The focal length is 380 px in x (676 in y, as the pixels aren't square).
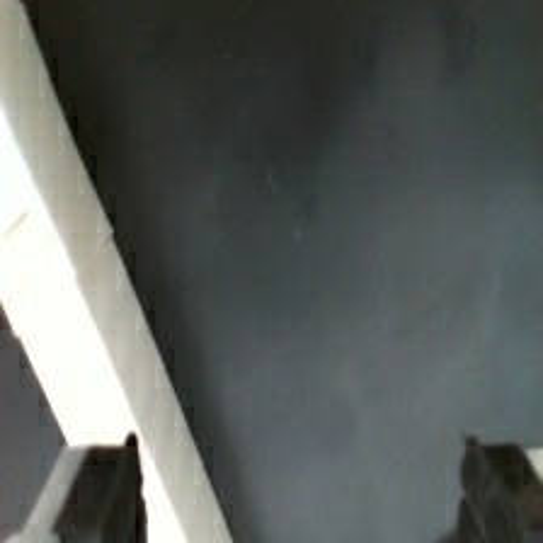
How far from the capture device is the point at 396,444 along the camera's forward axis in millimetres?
161

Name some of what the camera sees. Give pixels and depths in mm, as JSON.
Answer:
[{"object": "white strip", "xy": [86, 267], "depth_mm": 121}]

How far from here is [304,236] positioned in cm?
14.5

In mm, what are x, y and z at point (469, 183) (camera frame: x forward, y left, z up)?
(144, -73, 18)

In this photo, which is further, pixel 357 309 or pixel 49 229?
pixel 357 309

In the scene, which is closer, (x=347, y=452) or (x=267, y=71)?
(x=267, y=71)

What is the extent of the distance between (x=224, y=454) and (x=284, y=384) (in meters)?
0.031

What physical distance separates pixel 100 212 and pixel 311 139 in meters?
0.077

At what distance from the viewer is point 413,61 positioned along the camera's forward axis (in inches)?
5.35

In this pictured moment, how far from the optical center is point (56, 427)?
152mm

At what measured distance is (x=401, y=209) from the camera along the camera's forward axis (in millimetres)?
145

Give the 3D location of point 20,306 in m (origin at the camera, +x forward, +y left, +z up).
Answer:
(0.113, 0.075, -0.007)

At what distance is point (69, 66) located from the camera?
13.1 cm

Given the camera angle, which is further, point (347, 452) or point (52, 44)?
point (347, 452)

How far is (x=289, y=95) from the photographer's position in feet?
0.446

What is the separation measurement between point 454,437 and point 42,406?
0.549 feet

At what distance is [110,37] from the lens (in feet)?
0.427

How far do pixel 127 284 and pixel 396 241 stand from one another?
0.101 m
